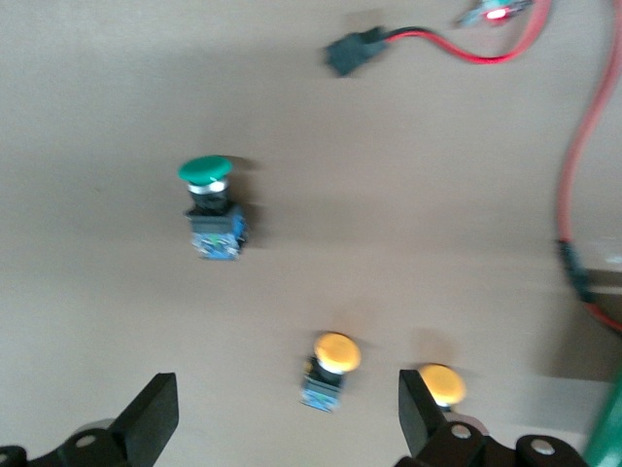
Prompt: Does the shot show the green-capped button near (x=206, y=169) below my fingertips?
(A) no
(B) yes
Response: A

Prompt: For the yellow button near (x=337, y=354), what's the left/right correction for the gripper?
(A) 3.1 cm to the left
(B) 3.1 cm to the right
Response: B

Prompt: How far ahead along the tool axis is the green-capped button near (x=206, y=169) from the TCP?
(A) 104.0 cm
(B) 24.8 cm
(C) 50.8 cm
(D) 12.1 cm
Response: D

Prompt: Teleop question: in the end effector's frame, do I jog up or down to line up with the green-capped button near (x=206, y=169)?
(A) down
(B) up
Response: B

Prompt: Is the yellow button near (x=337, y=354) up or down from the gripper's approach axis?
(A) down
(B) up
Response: A

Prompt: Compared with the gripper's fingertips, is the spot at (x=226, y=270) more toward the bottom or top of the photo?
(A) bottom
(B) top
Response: B

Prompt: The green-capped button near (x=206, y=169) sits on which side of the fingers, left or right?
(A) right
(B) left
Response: B

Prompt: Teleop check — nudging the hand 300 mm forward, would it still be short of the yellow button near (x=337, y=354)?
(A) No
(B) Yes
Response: A

